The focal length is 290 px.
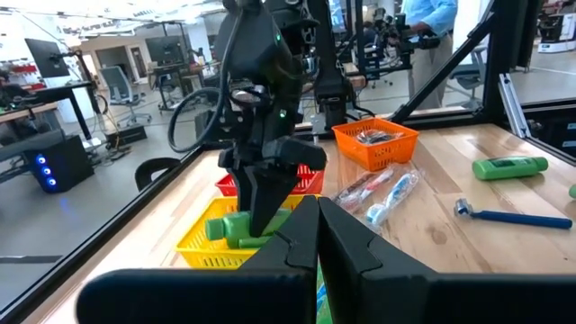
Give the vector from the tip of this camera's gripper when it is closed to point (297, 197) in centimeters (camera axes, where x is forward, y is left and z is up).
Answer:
(29.3, 0.0, -2.6)

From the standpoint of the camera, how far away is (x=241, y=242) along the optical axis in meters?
0.314

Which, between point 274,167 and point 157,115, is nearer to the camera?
point 274,167

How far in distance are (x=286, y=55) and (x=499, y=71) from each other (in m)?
0.630

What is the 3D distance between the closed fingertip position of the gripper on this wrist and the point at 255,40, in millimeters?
215

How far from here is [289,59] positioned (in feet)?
0.969

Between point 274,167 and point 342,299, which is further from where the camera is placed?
point 274,167

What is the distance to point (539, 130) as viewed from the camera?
0.698 m

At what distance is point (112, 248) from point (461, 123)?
0.787m

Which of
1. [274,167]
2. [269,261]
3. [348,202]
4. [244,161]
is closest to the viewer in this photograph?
[269,261]

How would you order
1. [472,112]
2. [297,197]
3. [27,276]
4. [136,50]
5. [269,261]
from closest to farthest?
1. [269,261]
2. [297,197]
3. [472,112]
4. [27,276]
5. [136,50]

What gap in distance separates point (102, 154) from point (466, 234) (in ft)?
14.277

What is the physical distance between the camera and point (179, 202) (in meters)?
0.568

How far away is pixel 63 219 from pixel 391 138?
9.450 feet

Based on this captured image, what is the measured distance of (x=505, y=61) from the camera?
2.168ft

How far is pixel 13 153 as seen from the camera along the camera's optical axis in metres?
2.900

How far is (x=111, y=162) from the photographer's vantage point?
369.9cm

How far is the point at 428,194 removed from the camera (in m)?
0.459

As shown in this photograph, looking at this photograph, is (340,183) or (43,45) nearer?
(340,183)

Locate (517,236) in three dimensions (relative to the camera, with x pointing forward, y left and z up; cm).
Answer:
(34.7, -27.4, -8.6)

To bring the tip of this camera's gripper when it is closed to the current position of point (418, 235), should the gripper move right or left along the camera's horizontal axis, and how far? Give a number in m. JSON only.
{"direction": "right", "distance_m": 0.156}

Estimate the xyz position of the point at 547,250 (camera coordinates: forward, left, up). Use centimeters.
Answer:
(32.0, -28.6, -9.5)

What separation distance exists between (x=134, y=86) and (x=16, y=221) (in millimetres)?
2401

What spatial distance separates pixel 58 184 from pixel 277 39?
143.83 inches

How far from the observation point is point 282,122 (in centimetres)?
31.3

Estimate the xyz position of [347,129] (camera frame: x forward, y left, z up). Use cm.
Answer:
(67.1, -13.3, 8.2)

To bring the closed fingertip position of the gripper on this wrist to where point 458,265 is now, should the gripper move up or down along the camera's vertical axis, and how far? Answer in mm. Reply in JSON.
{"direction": "down", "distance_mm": 93}
